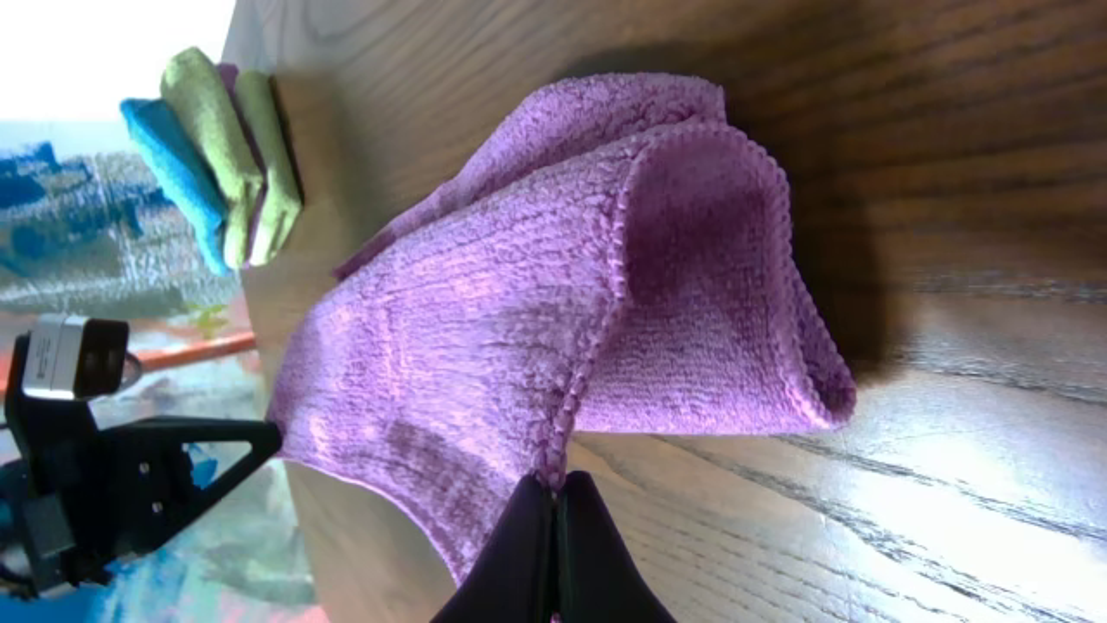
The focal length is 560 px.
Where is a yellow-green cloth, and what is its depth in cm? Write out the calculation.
Position in the image: (282, 206)
Opposite edges: (262, 73), (277, 249)
Size in pixels = √((277 − 262)² + (249 − 73)²) = 177 px
Real size ≈ 15.4 cm
Distance from the camera = focal length × real size ÷ size in pixels = 560 × 15.4 ÷ 177 = 48.7 cm
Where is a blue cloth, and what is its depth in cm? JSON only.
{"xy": [170, 156], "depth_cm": 43.8}
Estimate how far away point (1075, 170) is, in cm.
8.5
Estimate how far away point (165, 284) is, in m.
1.03
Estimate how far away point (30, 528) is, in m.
0.25
